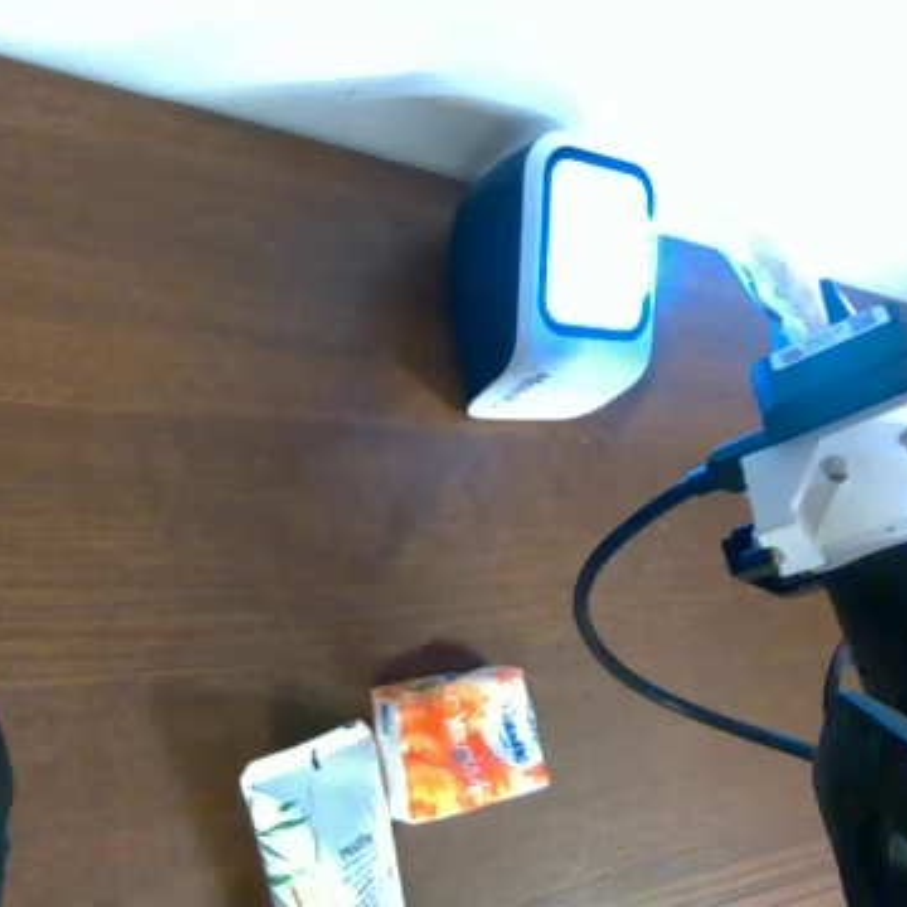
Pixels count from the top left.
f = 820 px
Input: will need to grip the orange Kleenex pack near <457, 729>, how wide is it
In inches, please.
Output: 2.1 inches
Input: How far away from the viewer does the orange Kleenex pack near <457, 729> sit in inches?
Output: 13.5 inches
